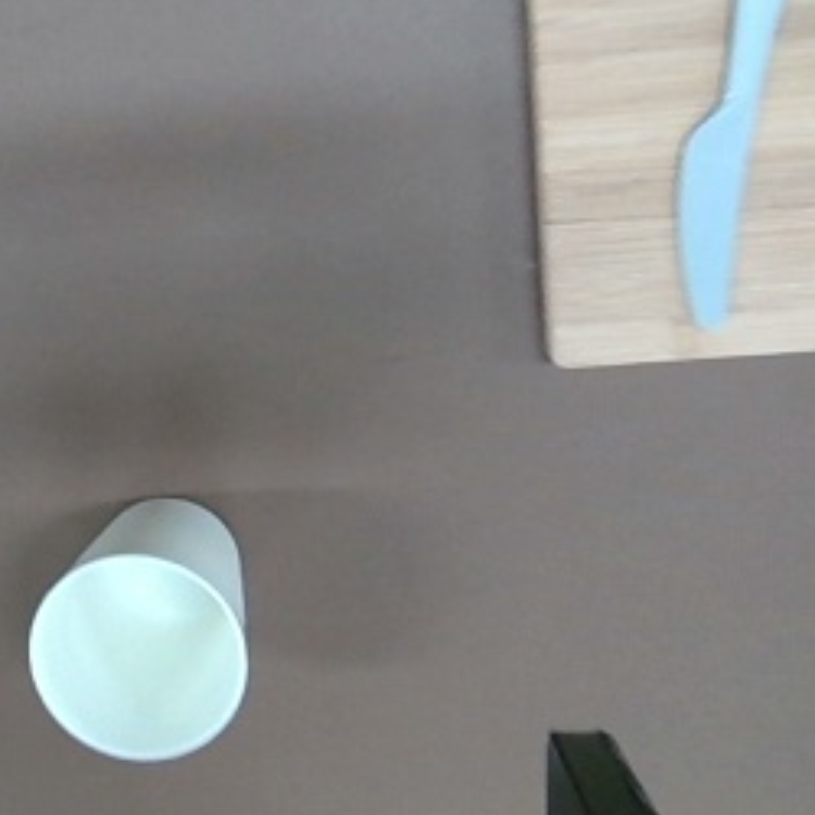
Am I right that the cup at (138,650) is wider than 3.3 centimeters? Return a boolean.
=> true
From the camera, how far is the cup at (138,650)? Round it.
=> Roughly 48 centimeters from the viewpoint.
